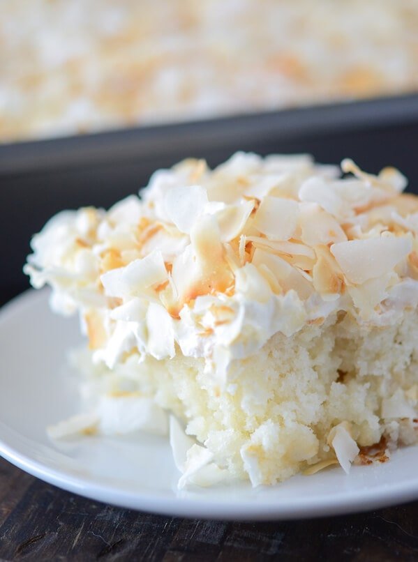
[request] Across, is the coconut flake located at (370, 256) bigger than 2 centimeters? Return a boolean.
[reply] False
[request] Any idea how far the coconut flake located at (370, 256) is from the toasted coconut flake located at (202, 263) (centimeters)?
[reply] 4.0 centimeters.
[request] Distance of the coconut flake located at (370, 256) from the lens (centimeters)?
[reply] 27.8 centimeters.
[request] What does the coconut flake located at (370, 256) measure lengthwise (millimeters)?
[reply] 18 millimeters.
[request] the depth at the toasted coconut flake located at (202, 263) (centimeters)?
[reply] 27.5 centimeters.
